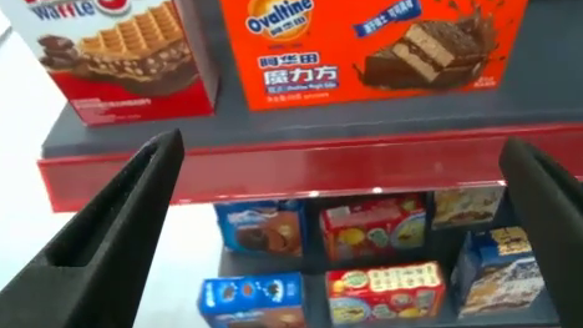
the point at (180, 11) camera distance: 219 mm.
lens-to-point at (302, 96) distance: 260 mm.
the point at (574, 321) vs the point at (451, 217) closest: The point at (574, 321).
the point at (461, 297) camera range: 517 mm.
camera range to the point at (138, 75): 245 mm.
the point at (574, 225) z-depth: 87 mm.
